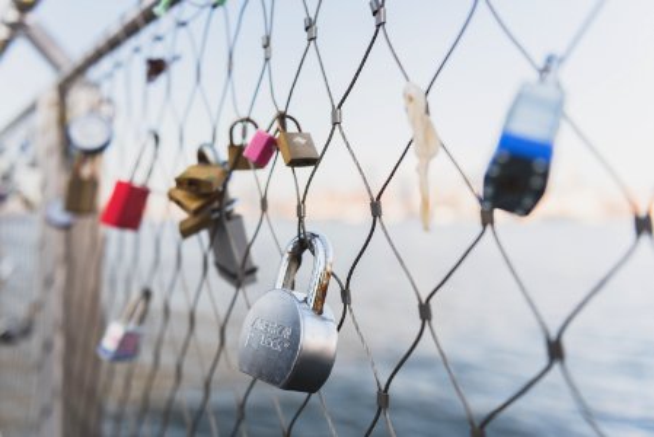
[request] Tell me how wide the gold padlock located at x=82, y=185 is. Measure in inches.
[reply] About 1.4 in across.
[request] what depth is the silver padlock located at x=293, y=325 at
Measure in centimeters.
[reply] Approximately 50.1 cm.
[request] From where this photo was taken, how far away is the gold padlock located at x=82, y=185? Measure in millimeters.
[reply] About 1109 mm.
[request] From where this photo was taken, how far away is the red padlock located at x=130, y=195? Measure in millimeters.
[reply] Around 808 mm.
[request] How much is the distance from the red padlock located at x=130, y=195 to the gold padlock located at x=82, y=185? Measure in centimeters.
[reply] Straight line: 32.6 cm.
